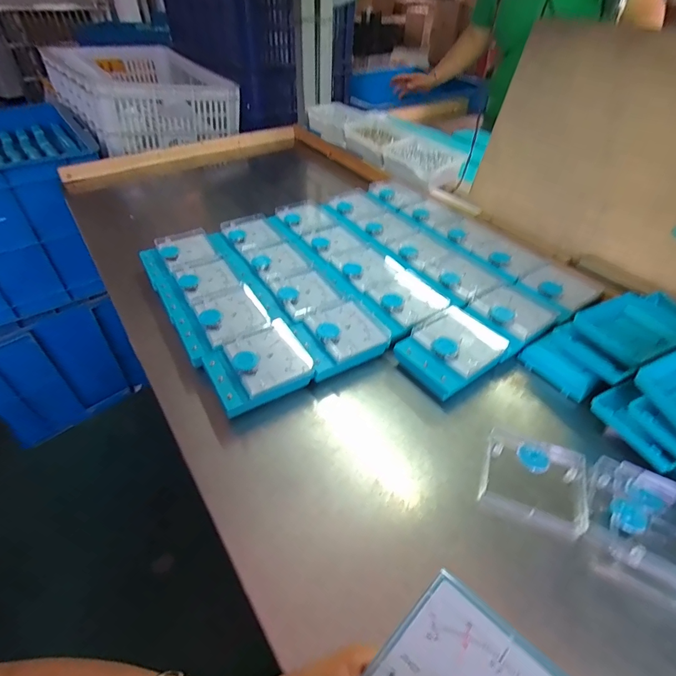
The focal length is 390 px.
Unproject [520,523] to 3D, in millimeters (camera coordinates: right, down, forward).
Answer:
(183, 185, 394)

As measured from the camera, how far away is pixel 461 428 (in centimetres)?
47.7

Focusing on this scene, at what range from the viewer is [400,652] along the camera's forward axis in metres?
0.231

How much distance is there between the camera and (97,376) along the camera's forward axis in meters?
1.315

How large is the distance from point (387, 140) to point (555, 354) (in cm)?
74.8

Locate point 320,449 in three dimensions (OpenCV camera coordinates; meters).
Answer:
(-0.020, 0.125, 0.443)

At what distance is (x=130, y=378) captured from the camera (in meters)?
1.398

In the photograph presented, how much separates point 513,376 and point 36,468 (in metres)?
1.498

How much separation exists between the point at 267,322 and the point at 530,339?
36.2 centimetres

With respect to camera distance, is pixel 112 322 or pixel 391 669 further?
pixel 112 322

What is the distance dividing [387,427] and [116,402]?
1.267m

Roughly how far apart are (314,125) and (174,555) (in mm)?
1229

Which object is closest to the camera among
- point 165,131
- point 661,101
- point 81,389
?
point 661,101

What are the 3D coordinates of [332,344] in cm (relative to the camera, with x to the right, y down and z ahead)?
(-0.7, 0.9, 51.7)

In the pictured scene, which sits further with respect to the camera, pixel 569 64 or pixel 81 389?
pixel 81 389

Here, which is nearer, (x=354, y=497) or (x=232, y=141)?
(x=354, y=497)

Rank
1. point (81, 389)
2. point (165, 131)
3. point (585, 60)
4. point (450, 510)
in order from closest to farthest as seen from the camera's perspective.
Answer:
point (450, 510) < point (585, 60) < point (165, 131) < point (81, 389)

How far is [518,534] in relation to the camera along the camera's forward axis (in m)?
0.382

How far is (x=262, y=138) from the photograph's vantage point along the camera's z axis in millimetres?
1185

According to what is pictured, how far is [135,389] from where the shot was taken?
143.5 centimetres

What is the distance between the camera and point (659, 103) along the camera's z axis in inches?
22.32

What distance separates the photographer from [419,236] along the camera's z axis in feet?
2.368

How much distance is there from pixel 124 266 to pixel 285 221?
0.605 meters
